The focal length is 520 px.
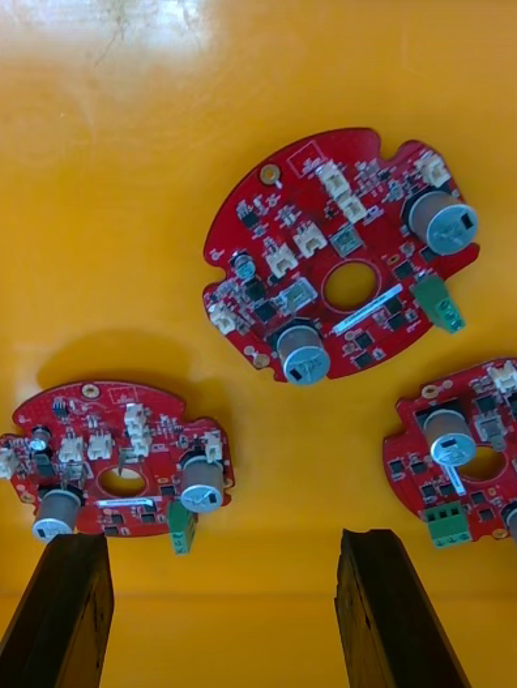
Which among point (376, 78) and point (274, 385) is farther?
point (274, 385)

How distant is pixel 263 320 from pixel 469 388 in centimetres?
8.4

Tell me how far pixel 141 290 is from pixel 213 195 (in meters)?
0.043

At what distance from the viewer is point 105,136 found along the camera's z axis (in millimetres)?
158

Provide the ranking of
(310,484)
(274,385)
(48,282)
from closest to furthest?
(48,282) → (274,385) → (310,484)

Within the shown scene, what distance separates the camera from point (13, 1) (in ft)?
0.457

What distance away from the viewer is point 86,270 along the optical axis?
178 mm

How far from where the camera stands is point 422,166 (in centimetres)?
15.6

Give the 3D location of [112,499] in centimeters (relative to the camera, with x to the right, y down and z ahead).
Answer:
(-6.2, 6.6, 21.8)

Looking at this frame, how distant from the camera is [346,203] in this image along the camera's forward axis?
0.154m

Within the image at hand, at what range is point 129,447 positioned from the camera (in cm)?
20.0

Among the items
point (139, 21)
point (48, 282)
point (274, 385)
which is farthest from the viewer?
point (274, 385)

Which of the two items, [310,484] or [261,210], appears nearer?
[261,210]

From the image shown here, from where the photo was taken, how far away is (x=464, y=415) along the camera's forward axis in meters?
0.205

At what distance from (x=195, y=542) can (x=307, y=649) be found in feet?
0.237

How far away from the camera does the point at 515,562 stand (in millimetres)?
255

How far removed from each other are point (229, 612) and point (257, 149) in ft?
0.703

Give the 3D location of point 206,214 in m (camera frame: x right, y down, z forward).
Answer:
(-0.018, -0.044, 0.172)

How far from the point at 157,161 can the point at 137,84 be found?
24mm

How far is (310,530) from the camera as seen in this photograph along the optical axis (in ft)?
0.793

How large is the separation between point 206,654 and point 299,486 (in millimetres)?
92

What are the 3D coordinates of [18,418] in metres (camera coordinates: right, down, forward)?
(-0.089, 0.028, 0.188)

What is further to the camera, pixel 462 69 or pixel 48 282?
pixel 48 282
